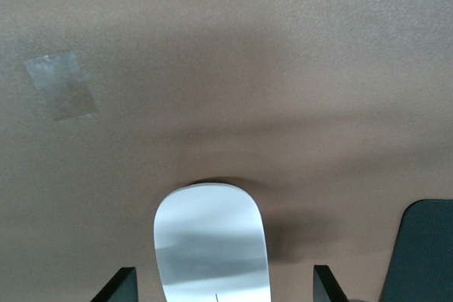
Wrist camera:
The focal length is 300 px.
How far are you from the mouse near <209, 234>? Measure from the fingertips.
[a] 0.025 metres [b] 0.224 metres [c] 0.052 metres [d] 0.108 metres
[a] 0.025 metres
